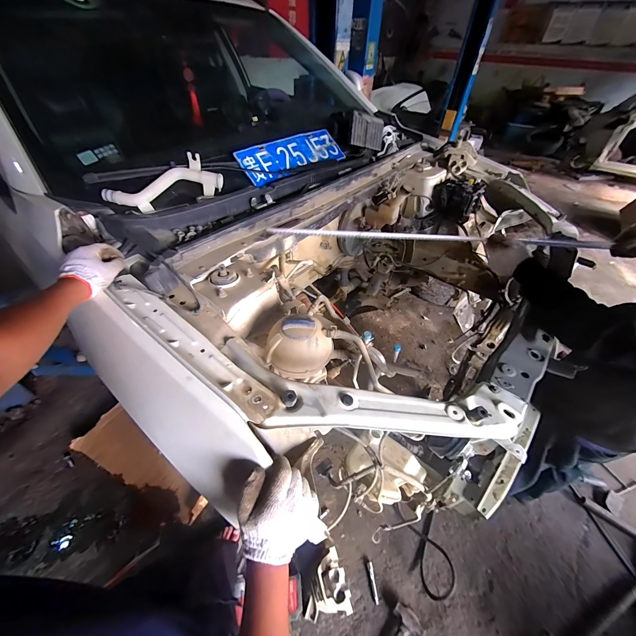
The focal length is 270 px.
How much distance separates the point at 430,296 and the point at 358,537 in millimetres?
1623

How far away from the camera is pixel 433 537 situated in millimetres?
1172

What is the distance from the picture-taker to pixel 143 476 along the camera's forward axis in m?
1.31

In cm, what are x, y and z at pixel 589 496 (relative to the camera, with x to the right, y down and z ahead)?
(130.9, 86.1, 132.0)

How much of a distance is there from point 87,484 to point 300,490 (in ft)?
4.94

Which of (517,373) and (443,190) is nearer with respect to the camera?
(517,373)

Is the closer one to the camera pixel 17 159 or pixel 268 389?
pixel 268 389

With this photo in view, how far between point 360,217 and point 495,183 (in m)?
0.64

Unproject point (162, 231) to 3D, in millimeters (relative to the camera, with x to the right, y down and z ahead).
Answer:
(-407, -225, 715)

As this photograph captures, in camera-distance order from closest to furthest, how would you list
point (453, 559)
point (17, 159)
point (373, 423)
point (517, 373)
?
point (373, 423)
point (517, 373)
point (453, 559)
point (17, 159)

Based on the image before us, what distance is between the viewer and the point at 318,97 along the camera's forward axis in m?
1.64

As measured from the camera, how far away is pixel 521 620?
1012 mm

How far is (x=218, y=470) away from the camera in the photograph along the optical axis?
1.505ft

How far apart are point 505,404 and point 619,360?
0.884 ft

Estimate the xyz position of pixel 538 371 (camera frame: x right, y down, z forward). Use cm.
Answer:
(47.3, 11.6, 58.6)

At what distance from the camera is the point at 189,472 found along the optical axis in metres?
0.48

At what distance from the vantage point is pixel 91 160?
0.74 meters

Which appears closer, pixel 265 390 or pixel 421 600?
pixel 265 390

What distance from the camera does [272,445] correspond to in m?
0.57

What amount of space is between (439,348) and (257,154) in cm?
158.7

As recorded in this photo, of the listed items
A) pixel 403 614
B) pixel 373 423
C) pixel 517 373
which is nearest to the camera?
pixel 373 423

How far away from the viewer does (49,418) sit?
1.52 meters

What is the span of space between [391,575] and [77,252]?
4.938 ft
